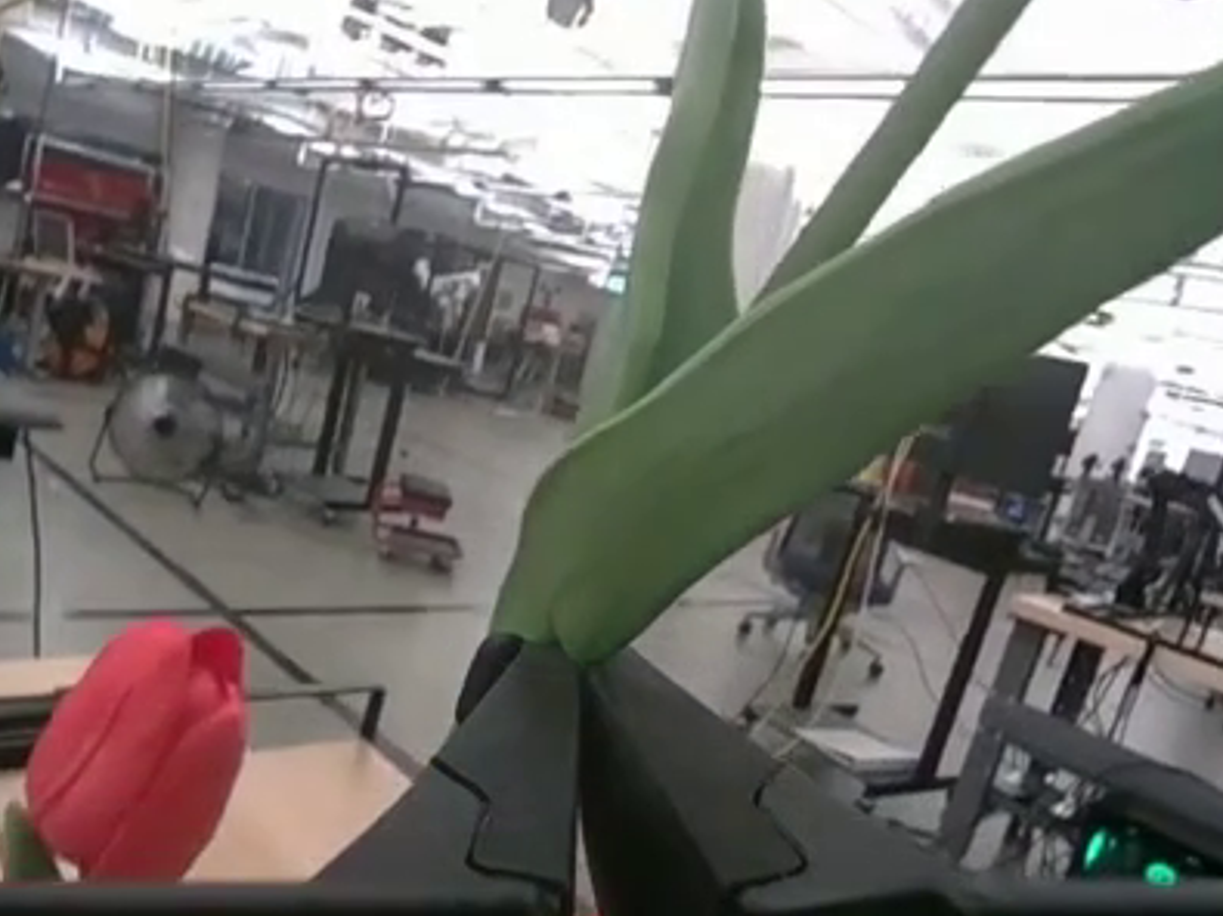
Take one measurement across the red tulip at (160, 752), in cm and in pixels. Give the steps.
Real size ≈ 3.4 cm
Edges: (38, 743), (238, 758)
Size in pixels = sqrt((238 - 38)^2 + (758 - 743)^2) = 201 px
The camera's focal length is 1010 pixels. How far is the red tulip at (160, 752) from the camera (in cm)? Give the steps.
Depth = focal length * real size / size in pixels = 1010 * 3.4 / 201 = 17.1 cm
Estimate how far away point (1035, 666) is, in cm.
269.4
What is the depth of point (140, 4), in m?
4.545
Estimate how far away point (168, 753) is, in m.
0.171
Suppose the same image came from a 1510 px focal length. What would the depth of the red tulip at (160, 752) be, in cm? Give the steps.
Depth = focal length * real size / size in pixels = 1510 * 3.4 / 201 = 25.5 cm
